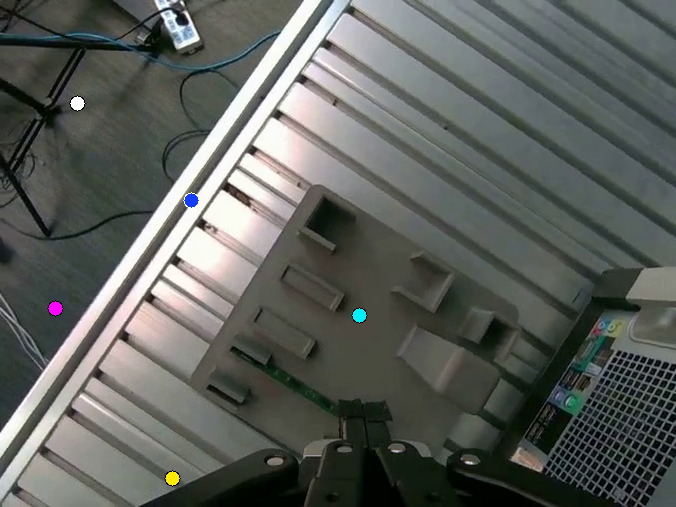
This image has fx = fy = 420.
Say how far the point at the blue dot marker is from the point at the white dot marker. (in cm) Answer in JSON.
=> {"answer_cm": 108.9}
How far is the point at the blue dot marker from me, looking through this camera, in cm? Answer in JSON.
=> {"answer_cm": 37.6}
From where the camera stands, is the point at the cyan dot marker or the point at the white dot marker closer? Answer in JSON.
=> {"answer": "point at the cyan dot marker"}
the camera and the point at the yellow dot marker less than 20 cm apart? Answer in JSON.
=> {"answer": false}
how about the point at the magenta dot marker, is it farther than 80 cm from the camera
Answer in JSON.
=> {"answer": true}
